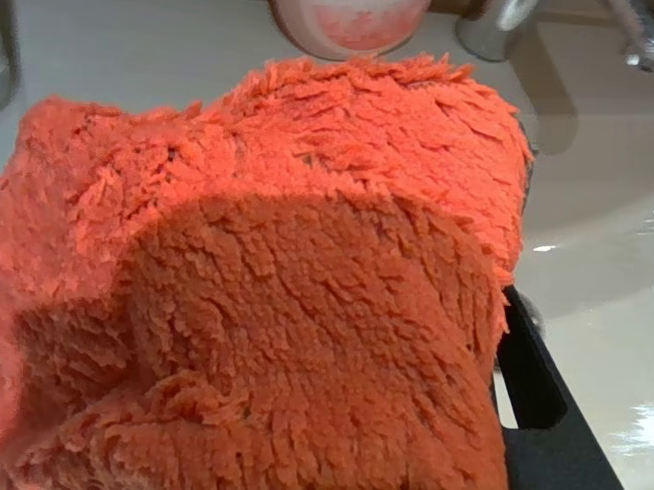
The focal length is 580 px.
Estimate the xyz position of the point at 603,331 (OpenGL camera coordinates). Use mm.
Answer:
(241, -75, -478)

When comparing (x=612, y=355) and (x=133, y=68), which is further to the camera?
(x=612, y=355)

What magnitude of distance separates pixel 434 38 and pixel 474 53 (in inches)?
1.31

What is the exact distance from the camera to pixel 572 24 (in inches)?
19.59

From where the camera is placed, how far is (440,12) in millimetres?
446

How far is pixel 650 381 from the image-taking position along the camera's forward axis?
458 mm

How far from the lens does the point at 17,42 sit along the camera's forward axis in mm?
350

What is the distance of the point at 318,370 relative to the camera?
0.07 m

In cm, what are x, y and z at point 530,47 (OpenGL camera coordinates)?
(16.7, 16.1, -46.6)

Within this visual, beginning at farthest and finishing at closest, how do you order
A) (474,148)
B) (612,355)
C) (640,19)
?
1. (612,355)
2. (640,19)
3. (474,148)

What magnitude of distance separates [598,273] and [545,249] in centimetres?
5.4

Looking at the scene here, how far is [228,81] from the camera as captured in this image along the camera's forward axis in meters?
0.37

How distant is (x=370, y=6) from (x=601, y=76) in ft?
0.76

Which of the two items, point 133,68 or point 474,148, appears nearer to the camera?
point 474,148

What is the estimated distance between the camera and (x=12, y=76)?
374mm

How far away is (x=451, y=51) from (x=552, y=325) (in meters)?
0.24

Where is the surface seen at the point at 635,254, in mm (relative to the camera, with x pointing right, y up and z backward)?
(290, -9, -517)

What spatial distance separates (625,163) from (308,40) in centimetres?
30.1

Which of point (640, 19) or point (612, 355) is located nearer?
point (640, 19)

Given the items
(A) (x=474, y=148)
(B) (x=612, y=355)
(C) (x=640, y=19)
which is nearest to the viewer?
(A) (x=474, y=148)

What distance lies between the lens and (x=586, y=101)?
452 mm

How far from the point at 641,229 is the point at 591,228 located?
5.3 cm

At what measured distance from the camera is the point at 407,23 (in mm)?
397
